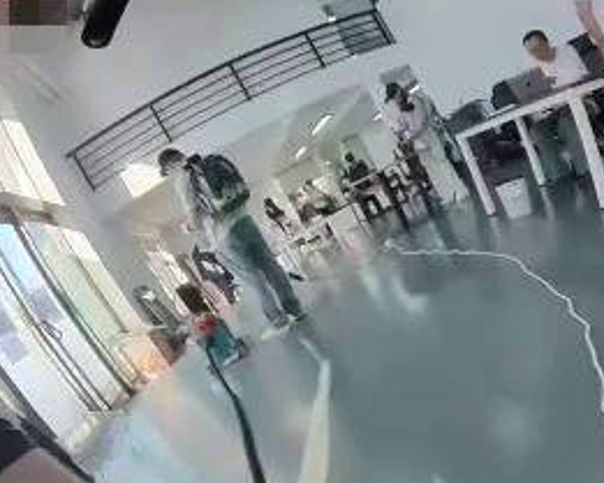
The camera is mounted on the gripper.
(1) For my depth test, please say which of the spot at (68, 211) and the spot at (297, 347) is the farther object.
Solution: spot at (68, 211)
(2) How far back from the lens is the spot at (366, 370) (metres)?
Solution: 1.48
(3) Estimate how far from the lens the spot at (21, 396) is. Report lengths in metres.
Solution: 2.07
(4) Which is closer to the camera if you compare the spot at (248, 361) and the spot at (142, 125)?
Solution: spot at (248, 361)
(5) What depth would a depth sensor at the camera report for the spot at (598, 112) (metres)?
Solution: 2.42
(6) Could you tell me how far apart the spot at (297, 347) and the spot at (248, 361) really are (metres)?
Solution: 0.50
